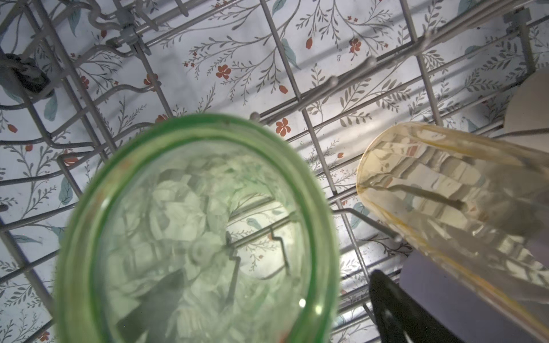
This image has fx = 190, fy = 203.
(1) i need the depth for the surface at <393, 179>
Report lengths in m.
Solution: Close to 0.13 m.
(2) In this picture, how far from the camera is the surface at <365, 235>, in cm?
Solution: I'd say 22 cm.
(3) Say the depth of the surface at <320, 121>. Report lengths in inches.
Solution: Close to 8 in.
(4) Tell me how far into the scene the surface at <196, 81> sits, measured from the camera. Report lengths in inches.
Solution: Around 8 in.
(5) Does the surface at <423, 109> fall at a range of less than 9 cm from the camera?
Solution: no
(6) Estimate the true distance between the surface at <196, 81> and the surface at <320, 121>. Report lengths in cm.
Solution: Straight line: 14 cm.
